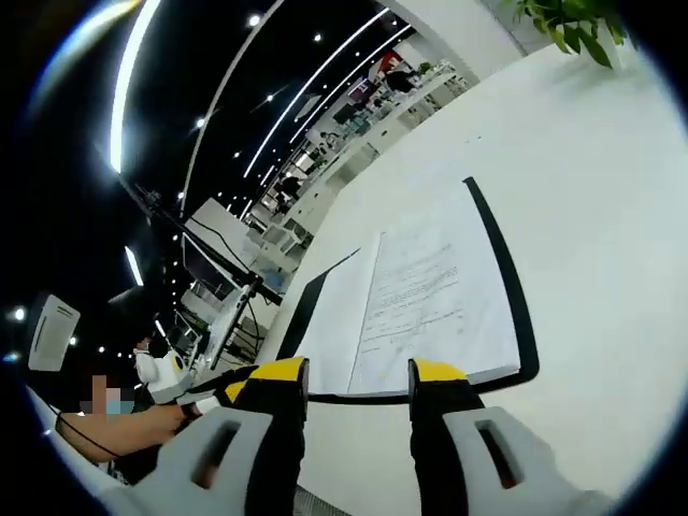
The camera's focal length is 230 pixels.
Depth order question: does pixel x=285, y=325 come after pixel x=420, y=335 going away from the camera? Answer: yes
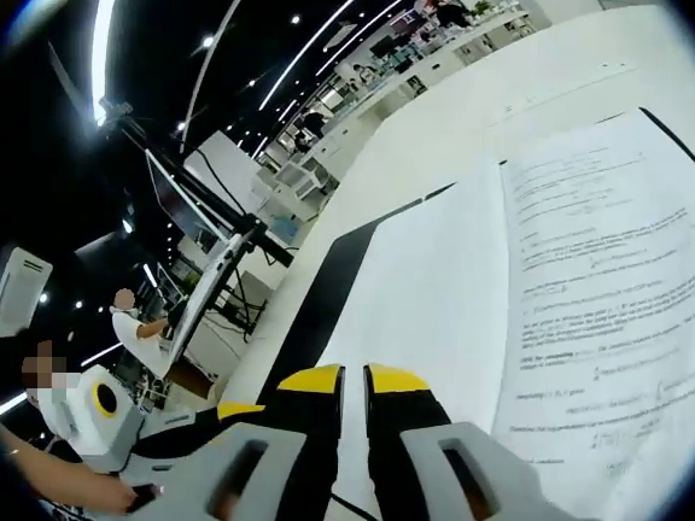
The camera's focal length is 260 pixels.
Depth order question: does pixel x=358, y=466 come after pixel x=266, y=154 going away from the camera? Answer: no
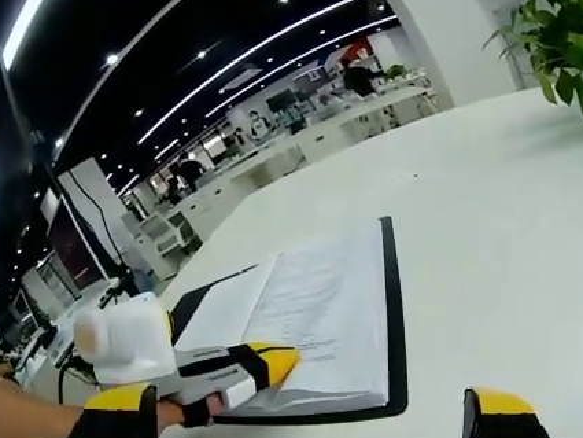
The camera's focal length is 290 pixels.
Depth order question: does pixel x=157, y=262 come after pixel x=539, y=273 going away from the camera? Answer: yes
